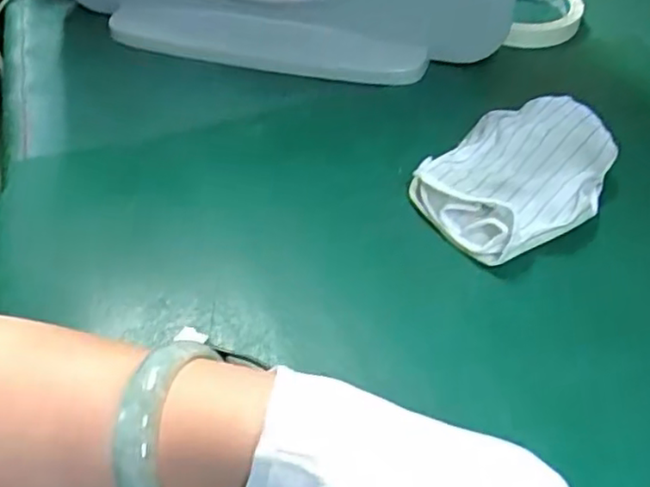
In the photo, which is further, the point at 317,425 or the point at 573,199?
the point at 573,199

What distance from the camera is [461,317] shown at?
366mm

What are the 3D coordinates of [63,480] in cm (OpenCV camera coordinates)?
(-9.6, 8.7, 24.8)

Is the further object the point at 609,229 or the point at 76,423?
the point at 609,229

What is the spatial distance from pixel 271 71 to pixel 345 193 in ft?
0.464

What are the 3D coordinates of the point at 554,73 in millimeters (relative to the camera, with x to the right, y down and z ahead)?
(176, -131, 520)

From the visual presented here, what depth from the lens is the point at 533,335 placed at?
0.348m

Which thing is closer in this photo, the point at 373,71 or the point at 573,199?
the point at 573,199

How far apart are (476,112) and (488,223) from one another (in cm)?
11.7

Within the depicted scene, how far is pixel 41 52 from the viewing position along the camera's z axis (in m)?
0.525

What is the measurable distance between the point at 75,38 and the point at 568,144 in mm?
386

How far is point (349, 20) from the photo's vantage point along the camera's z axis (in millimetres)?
498

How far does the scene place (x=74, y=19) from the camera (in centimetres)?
55.3

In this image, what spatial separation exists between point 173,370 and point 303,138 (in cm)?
23.8

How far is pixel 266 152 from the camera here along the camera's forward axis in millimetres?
440

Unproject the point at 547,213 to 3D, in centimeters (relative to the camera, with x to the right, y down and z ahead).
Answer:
(12.4, -1.7, 37.9)

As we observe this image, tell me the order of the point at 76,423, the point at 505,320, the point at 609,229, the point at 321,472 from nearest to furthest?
the point at 321,472 < the point at 76,423 < the point at 505,320 < the point at 609,229

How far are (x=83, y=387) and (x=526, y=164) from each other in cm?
27.4

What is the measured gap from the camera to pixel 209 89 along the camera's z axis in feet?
1.606

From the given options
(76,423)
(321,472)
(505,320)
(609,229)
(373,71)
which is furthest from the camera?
(373,71)

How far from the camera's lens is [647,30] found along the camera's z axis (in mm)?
551

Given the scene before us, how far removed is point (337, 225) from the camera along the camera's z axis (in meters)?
0.415

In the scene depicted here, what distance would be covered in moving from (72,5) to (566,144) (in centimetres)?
41.7
